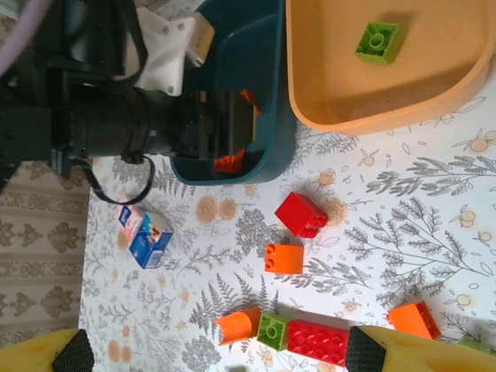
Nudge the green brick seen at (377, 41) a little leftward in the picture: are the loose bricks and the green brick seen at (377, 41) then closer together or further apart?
closer together

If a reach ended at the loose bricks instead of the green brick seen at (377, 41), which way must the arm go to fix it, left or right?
right

